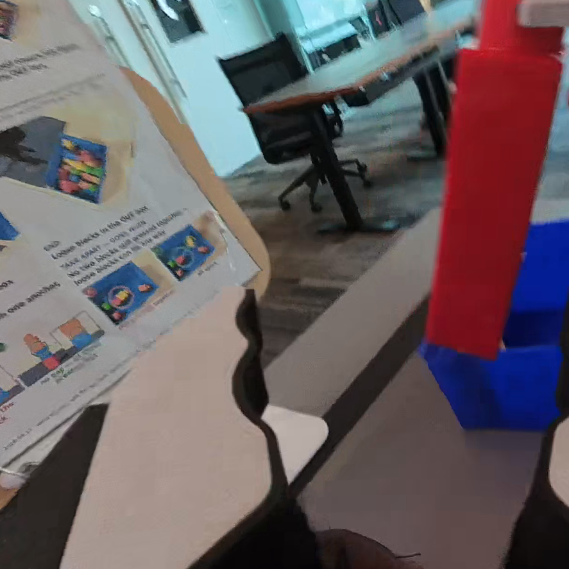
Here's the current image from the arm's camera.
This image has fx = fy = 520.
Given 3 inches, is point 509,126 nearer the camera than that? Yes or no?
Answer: no
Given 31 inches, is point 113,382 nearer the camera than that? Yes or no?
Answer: yes
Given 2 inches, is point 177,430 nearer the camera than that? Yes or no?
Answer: no
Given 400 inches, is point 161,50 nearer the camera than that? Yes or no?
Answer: yes
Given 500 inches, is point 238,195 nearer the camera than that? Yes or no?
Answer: yes
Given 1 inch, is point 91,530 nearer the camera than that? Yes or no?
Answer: no
